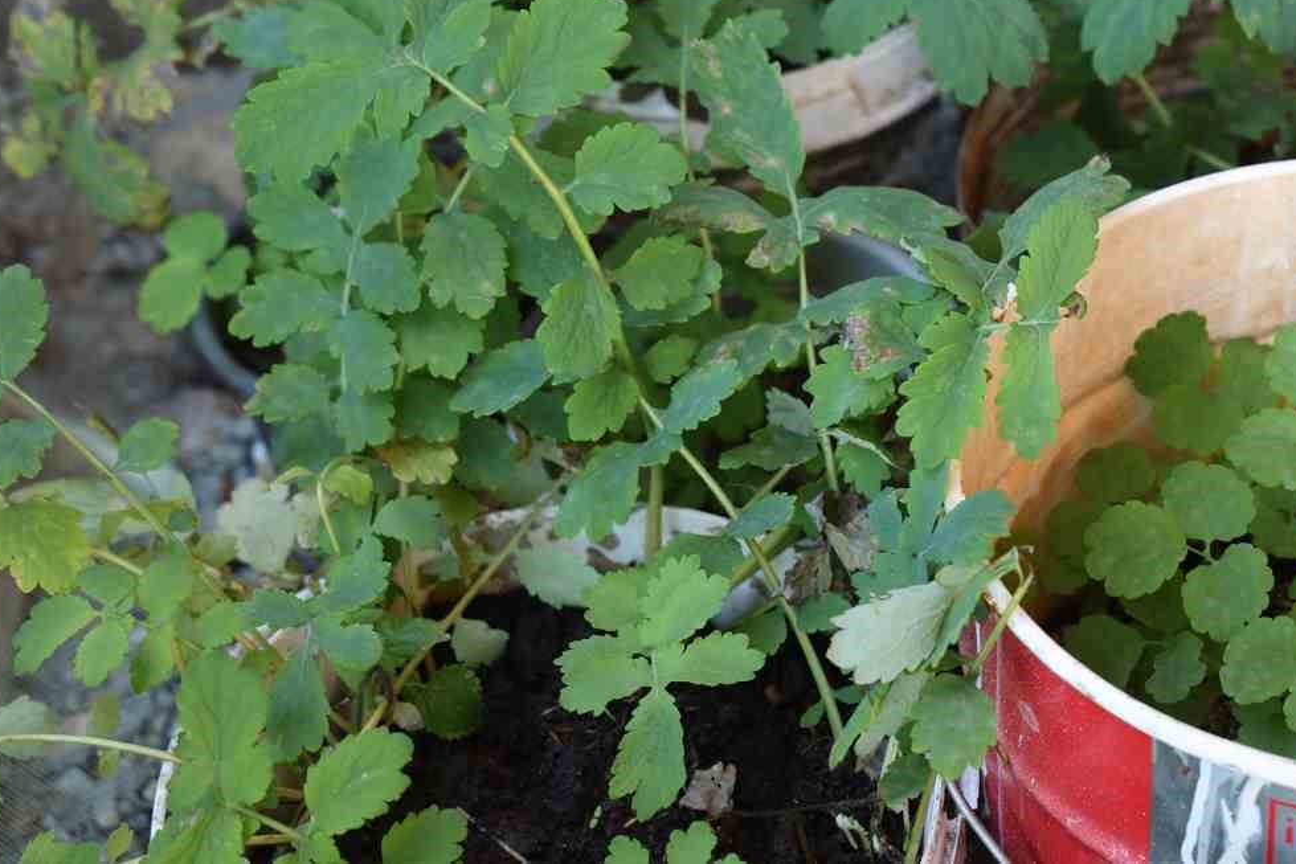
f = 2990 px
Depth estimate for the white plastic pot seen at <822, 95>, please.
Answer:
~130.3 cm.
